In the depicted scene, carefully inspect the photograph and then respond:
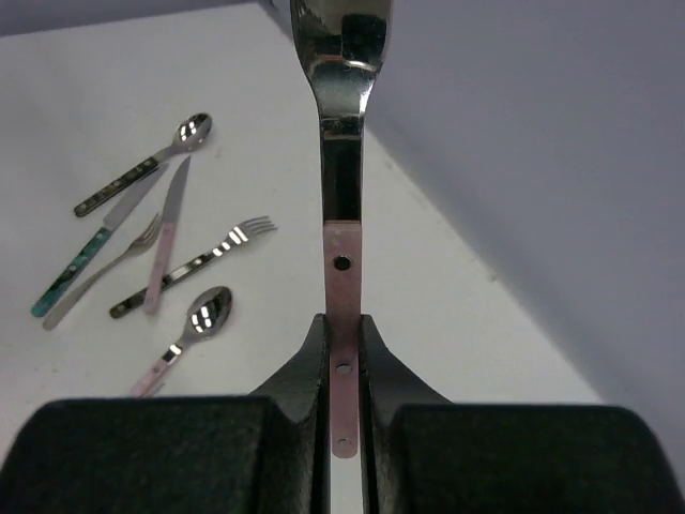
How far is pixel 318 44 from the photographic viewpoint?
0.103 meters

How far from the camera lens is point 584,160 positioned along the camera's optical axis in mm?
473

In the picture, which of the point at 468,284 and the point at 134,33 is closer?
the point at 468,284

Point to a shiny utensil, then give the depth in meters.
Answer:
(343, 182), 0.118 meters

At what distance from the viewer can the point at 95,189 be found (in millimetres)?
500

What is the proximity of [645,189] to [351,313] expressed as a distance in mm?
442

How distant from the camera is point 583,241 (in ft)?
1.692

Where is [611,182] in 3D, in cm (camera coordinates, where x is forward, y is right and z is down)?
(46.0, 28.7, -8.9)

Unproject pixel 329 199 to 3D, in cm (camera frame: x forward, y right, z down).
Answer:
(12.0, -0.6, -1.8)

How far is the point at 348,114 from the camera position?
4.32 inches

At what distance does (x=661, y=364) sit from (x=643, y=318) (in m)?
0.063

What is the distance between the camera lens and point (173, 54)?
2.124 feet

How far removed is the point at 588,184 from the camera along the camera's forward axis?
18.94 inches

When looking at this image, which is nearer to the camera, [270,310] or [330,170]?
[330,170]

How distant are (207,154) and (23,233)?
231mm

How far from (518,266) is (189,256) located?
447 mm

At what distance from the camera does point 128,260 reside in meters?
0.469

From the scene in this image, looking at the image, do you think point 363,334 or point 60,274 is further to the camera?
point 60,274
